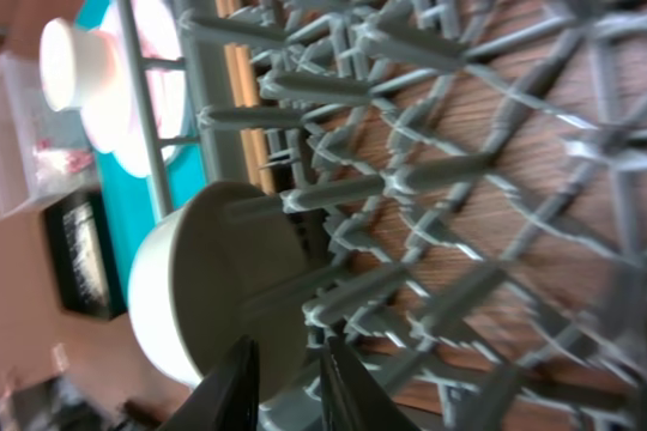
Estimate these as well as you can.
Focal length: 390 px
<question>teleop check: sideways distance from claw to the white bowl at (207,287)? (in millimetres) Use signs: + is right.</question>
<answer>-38</answer>
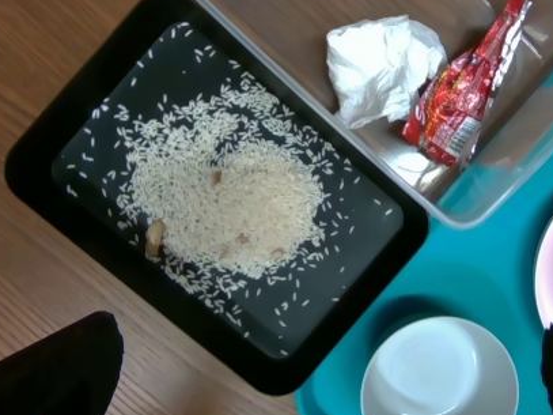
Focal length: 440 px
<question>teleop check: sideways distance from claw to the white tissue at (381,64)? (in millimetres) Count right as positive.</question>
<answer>+32</answer>
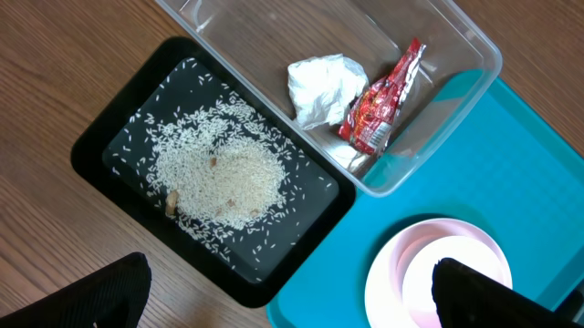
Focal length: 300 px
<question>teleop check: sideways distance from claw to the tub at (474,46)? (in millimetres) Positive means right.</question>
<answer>+171</answer>
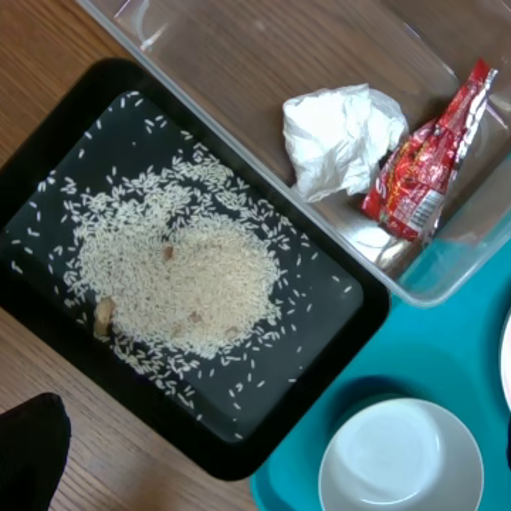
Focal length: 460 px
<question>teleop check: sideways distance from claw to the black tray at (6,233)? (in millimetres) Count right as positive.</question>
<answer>-217</answer>
